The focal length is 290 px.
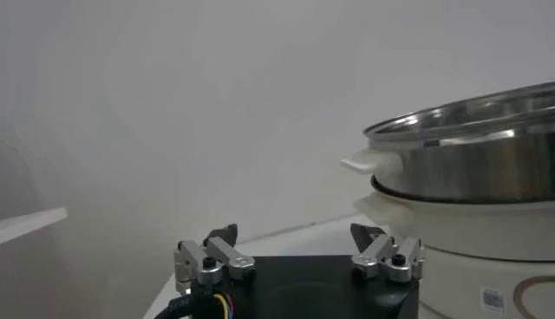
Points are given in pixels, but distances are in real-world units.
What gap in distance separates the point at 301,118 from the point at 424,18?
1.186ft

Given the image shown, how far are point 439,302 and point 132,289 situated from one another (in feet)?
2.205

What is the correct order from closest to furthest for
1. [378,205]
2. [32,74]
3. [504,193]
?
[504,193] → [378,205] → [32,74]

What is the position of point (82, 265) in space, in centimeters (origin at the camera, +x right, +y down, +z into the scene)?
(-46.0, 23.9, 66.9)

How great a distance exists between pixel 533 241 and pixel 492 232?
2.9 cm

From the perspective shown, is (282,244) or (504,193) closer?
(504,193)

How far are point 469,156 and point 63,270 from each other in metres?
0.830

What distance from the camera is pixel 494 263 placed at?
252 millimetres

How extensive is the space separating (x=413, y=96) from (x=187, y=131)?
0.531 meters

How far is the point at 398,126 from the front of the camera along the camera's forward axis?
0.440m

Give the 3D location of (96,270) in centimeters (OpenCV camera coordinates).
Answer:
(-43.0, 25.1, 67.3)

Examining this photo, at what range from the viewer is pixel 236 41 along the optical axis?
2.047 feet

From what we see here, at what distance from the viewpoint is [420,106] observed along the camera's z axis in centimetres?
67.8

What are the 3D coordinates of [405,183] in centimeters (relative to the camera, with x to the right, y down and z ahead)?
(13.2, 2.0, 29.4)

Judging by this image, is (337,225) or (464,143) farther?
(337,225)

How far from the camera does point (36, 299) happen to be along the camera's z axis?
26.40 inches

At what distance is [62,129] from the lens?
0.617 m

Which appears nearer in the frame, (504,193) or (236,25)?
(504,193)

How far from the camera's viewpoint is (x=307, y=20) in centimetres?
63.1

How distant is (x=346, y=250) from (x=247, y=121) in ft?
1.131

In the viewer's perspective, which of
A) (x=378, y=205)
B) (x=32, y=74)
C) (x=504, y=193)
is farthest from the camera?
(x=32, y=74)

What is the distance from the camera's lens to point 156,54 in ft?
2.008

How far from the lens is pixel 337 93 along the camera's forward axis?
26.01 inches
